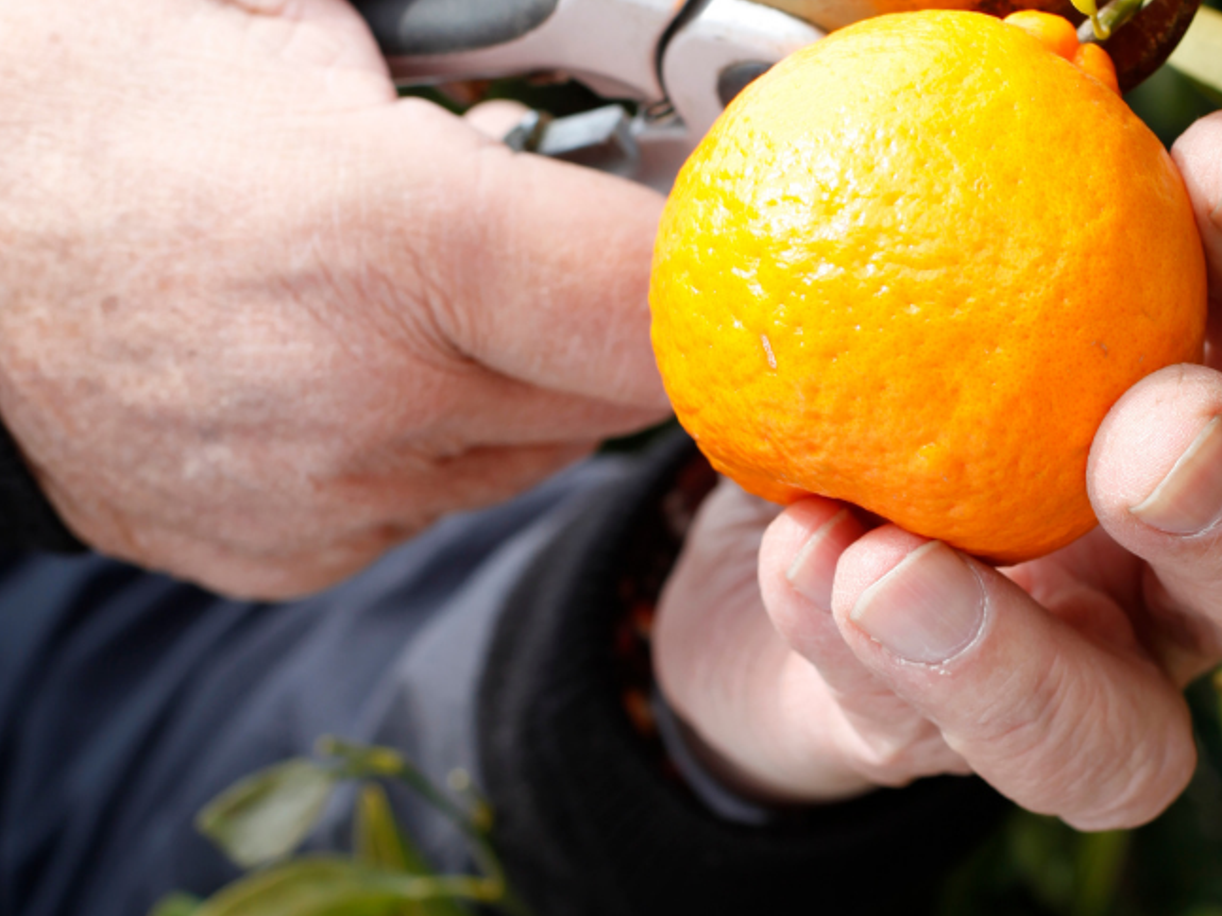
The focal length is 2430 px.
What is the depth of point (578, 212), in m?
0.416
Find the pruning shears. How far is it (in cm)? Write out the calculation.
Position in the image: (671, 19)
Edge pixels: (376, 34), (1192, 4)
Apparent size = sqrt((1192 - 376)**2 + (34 - 4)**2) = 817 px
Actual size ~ 13.4 cm
Distance = focal length * actual size / apparent size = 2430 * 13.4 / 817 = 39.9 cm
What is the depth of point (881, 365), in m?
0.311
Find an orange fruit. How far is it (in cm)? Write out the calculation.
Position in the image: (924, 280)
Edge pixels: (667, 382), (1177, 174)
Apparent size = sqrt((1177 - 667)**2 + (382 - 174)**2) = 551 px
Actual size ~ 7.2 cm
Distance = focal length * actual size / apparent size = 2430 * 7.2 / 551 = 31.8 cm
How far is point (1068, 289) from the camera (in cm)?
31.1
